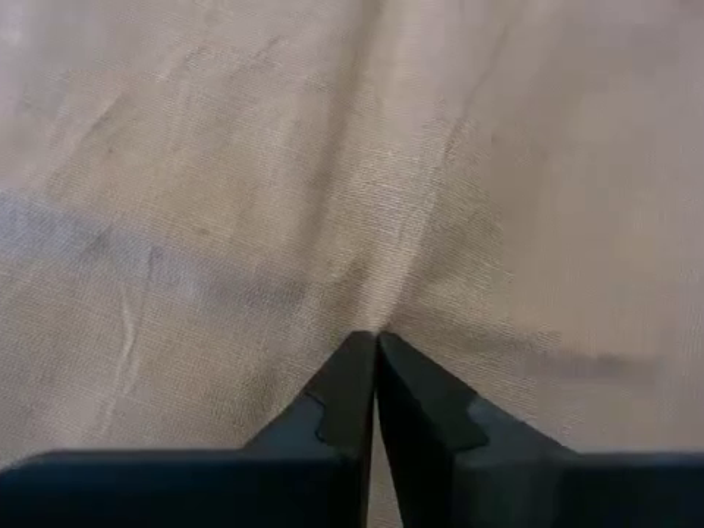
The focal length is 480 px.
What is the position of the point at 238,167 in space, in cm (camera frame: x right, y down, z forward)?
(-2.9, -2.4, 11.9)

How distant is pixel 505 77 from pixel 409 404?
0.316 feet

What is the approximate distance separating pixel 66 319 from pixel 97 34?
0.072m

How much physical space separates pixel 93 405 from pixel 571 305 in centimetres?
11.8

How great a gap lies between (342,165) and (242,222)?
2.9 centimetres

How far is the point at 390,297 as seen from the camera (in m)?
0.116

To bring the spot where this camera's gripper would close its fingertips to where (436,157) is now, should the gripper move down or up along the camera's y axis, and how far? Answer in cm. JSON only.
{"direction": "up", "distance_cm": 4.8}

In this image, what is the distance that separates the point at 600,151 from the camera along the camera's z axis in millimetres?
130

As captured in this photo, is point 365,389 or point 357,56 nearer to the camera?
point 365,389

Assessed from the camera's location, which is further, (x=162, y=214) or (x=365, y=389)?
(x=162, y=214)

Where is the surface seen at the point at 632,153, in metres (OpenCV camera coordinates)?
(0.075, -0.030, 0.130)

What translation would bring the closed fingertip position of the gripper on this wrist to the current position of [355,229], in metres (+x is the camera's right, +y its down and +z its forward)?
(-0.004, -0.029, 0.008)

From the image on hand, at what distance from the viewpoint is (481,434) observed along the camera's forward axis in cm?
6.2

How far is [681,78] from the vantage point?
0.135m

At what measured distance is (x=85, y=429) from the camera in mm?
105

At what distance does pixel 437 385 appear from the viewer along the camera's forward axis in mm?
78

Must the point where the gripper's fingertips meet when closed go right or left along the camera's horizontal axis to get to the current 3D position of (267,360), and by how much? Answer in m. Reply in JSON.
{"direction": "left", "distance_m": 0.025}

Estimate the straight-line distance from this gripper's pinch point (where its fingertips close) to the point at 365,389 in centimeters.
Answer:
3.4

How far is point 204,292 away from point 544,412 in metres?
0.088

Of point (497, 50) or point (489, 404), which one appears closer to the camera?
point (489, 404)

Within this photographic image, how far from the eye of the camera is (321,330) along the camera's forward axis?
0.375ft

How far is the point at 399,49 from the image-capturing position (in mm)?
128

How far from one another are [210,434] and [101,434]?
0.025 m

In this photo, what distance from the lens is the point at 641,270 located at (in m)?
0.125

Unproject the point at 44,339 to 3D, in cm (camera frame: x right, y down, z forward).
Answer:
(-7.3, 1.8, 10.8)
